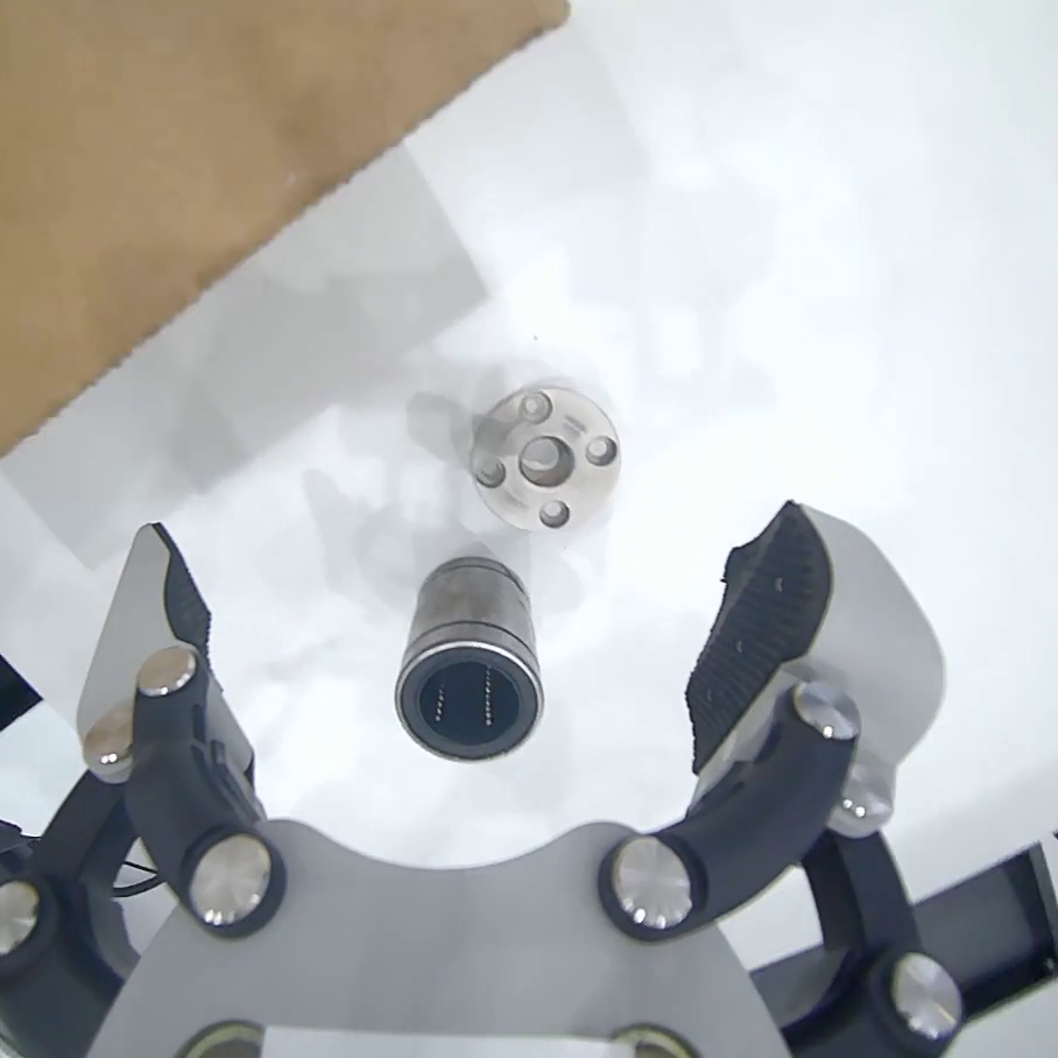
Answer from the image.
grip width for the round metal flange near column 545, row 457 (centimeters) = 6
